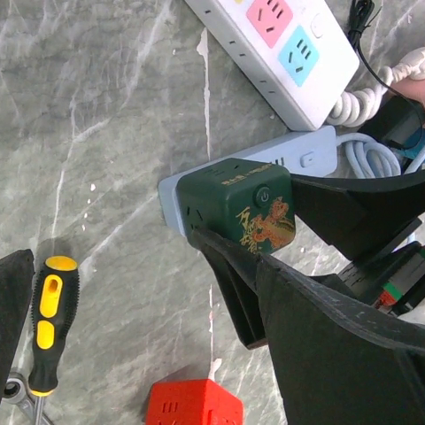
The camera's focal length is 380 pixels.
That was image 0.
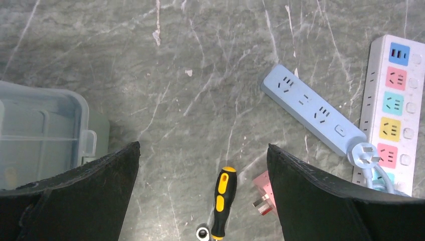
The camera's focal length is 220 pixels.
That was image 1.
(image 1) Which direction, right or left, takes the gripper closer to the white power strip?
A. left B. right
B

